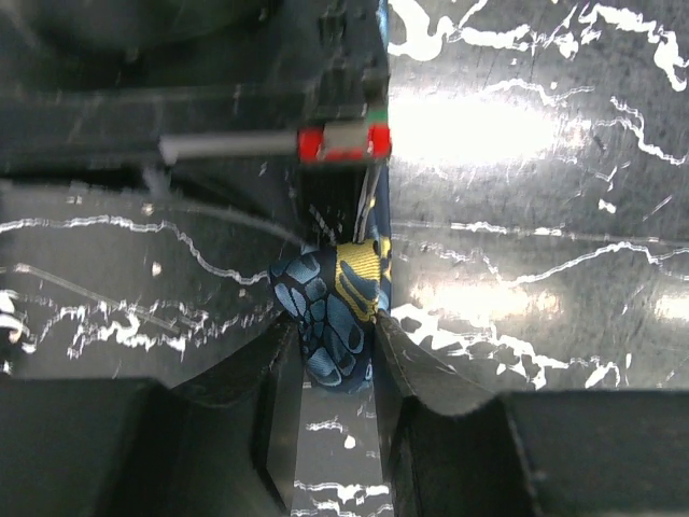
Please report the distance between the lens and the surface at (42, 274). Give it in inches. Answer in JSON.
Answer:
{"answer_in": 7.4}
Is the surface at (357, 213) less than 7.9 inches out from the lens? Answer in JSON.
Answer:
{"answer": true}
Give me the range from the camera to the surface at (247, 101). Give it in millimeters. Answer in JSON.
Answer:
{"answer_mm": 76}
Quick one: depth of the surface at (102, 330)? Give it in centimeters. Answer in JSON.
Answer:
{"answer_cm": 19.5}
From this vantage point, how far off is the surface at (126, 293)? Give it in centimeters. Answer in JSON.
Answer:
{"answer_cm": 19.1}
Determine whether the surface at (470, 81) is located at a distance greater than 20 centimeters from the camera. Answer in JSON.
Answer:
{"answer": false}
